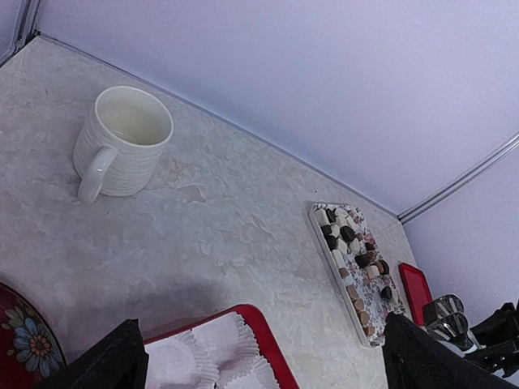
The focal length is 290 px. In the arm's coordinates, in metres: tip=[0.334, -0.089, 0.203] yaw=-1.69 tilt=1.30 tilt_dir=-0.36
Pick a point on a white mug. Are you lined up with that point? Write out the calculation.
White mug: at (126, 130)
Going straight down, the gripper lands at: (126, 370)
Offset right in the picture ≈ -0.079 m
Offset up in the picture ≈ 0.250 m
Picture right, in the arm's axes = (cos(yaw), sin(yaw)) = (cos(-1.69), sin(-1.69)) = (-0.119, -0.993)
Picture up, in the arm's axes = (-sin(yaw), cos(yaw)) = (0.993, -0.119)
Move = offset right × picture right + offset up × picture up = -0.079 × (-0.119, -0.993) + 0.250 × (0.993, -0.119) = (0.258, 0.049) m
Goal = tip + move = (0.334, -0.089) + (0.258, 0.049) = (0.592, -0.040) m
Distance to move = √(0.258² + 0.049²) = 0.263 m
Lined up (within 0.02 m)? 0.263 ≥ 0.02, so no
